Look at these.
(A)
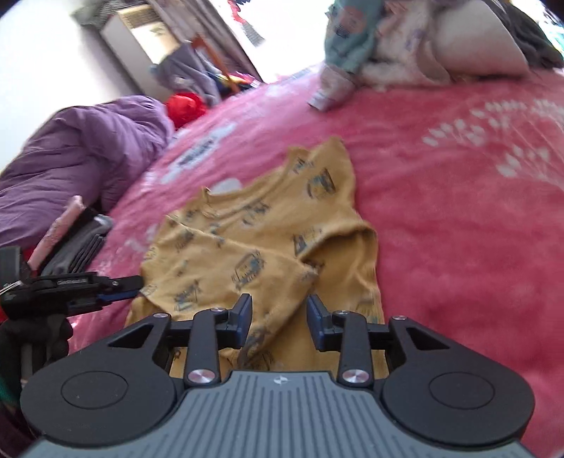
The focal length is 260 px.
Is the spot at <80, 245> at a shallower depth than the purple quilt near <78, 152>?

yes

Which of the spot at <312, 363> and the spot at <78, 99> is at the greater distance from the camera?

spot at <78, 99>

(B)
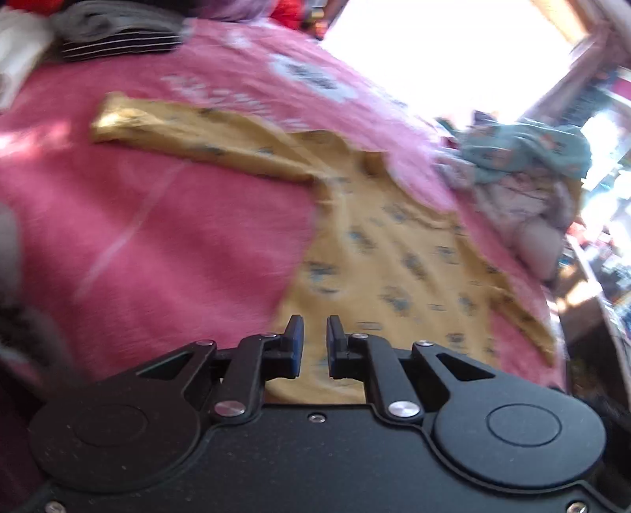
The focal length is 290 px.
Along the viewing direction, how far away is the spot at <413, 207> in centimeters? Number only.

39.3

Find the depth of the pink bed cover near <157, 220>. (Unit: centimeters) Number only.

18.3

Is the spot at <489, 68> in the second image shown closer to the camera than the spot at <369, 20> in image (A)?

no

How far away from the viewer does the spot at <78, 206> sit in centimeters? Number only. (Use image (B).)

14.9

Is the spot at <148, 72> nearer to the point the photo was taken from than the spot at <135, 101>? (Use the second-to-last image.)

no

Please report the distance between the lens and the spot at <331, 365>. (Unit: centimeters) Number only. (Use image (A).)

13.6

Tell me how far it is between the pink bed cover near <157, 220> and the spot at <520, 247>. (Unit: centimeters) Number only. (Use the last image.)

68.8

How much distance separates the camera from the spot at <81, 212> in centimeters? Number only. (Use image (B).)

14.8

